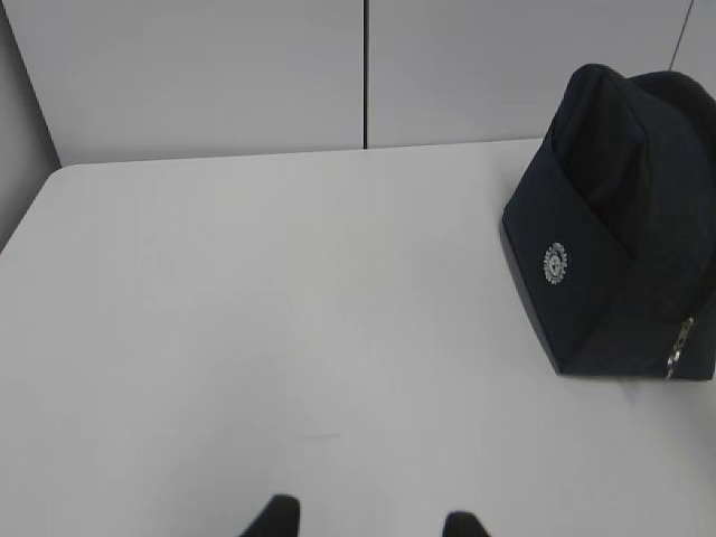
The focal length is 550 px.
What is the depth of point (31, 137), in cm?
67.2
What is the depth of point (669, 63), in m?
0.700
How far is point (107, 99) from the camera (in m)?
0.647
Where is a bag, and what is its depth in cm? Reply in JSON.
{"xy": [616, 258], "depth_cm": 36.8}
